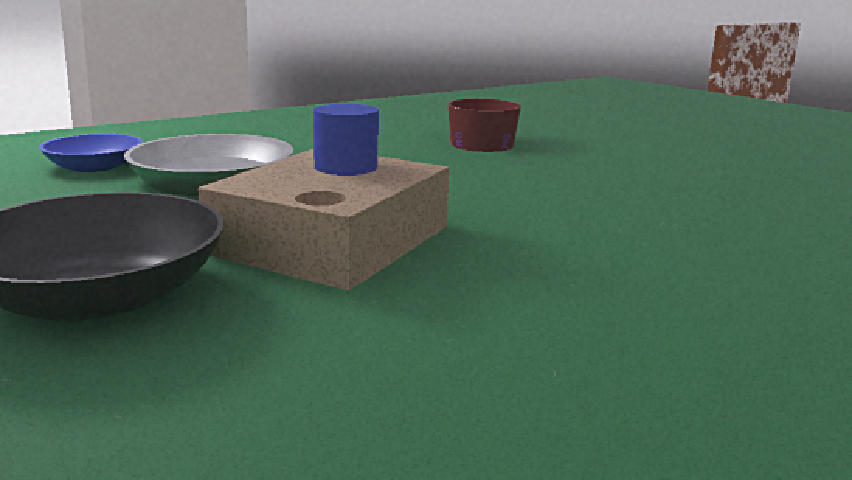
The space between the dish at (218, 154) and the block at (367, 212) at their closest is 4.7 cm.
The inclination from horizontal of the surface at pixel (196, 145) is 57°.
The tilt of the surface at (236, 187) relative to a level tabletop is 2°.
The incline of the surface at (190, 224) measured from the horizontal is 58°.
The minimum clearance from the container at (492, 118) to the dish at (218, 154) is 18.3 cm.
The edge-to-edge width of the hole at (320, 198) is 3.1 cm.
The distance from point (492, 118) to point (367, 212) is 34.7 cm.
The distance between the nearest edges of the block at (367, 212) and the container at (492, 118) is 22.2 cm.
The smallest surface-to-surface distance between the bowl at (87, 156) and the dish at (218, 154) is 0.5 cm.
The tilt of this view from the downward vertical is 70°.
